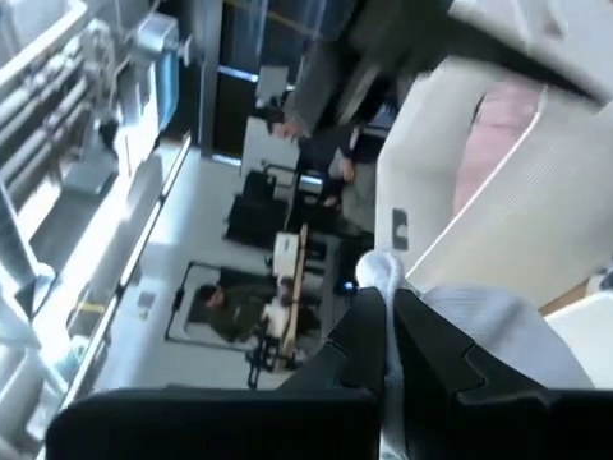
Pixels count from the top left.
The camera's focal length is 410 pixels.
Ranking the point at (118,63) and the point at (450,406) by distance from the camera, which comes out farther?
Answer:
point at (118,63)
In terms of depth, which comes first from the camera: the point at (227,219) or the point at (424,437)?
Answer:
point at (424,437)
What's the camera depth reading for the point at (3,382) (feet)? Number only.
Answer:
8.9
Determine whether the point at (234,354) is positioned at a distance of less than 9 ft from the camera.
Answer:
No
does the point at (474,369) exceed 0.3 ft in distance from the camera
Answer:
No
need distance the point at (424,437) to the point at (118,63)
Give it in feet. Number only.
Answer:
11.0
What's the 3D distance the point at (450,406) to the point at (3,382) (feet)? Number only.
Answer:
11.0
